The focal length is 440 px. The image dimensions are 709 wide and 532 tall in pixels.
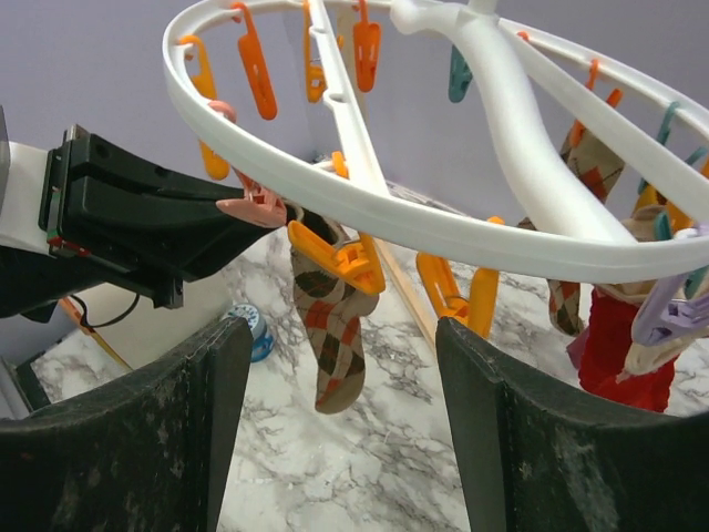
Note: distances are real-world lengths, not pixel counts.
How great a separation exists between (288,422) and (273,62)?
688 millimetres

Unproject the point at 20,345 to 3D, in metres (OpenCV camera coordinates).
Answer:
(-0.576, 0.130, 0.732)

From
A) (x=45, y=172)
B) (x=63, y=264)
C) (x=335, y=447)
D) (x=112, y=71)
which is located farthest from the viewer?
(x=112, y=71)

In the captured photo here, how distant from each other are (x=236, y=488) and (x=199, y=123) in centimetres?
51.9

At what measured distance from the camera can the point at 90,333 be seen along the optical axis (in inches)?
20.21

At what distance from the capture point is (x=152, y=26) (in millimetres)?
678

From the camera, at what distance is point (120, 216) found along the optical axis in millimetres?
221

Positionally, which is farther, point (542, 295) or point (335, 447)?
point (542, 295)

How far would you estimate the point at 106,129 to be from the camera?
2.281ft

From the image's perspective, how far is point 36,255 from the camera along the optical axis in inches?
9.63

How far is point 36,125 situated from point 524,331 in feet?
2.553

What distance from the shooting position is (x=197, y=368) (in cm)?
10.0

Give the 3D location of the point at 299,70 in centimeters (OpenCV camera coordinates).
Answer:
(-12.4, -42.4, 92.2)

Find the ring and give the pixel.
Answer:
[465,227]

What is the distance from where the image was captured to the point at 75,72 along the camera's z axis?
2.076 ft

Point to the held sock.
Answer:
[332,333]

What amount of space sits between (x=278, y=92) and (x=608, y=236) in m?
0.890

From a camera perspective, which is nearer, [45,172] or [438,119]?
[45,172]

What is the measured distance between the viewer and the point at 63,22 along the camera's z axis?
597 mm
